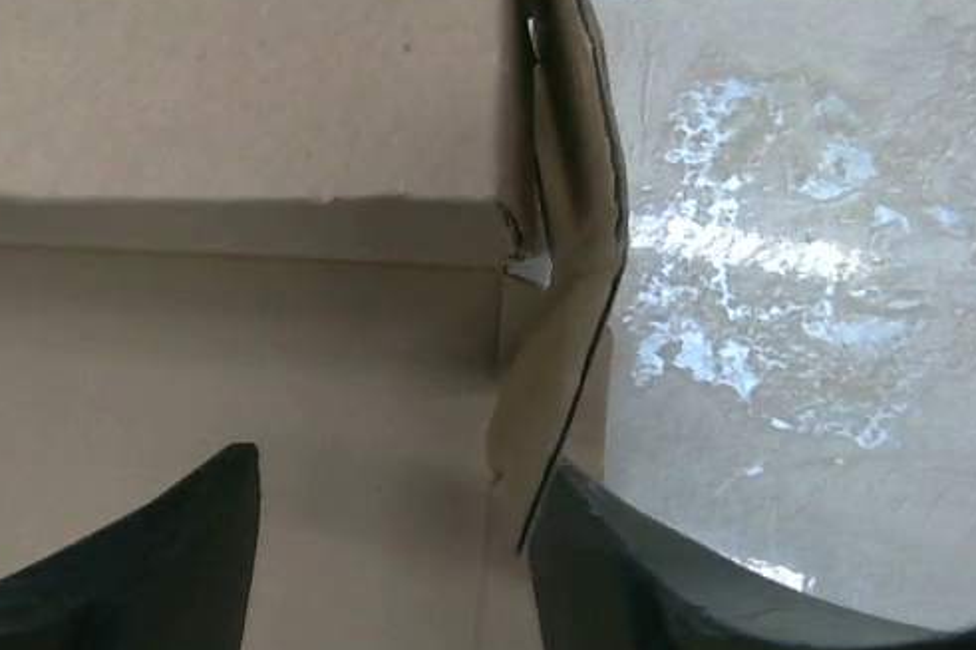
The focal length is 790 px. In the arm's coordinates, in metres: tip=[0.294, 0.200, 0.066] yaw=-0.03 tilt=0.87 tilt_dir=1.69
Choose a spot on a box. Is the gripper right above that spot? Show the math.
Box: pixel (193, 259)
Where the gripper would land: (428, 432)
Gap right in the image ≈ -0.062 m
Gap up in the image ≈ 0.045 m
Image right, in the arm's axes = (cos(yaw), sin(yaw)) = (cos(-0.03), sin(-0.03)) = (1.000, -0.030)
Image up, in the arm's axes = (-sin(yaw), cos(yaw)) = (0.030, 1.000)
Move = gap right · image right + gap up · image up = -0.062 · (1.000, -0.030) + 0.045 · (0.030, 1.000) = (-0.061, 0.047) m
Target = tip + move = (0.294, 0.200) + (-0.061, 0.047) = (0.233, 0.247) m
Length of the move = √((-0.061)² + 0.047²) = 0.077 m
Lined up (within 0.02 m)? 0.077 ≥ 0.02, so no
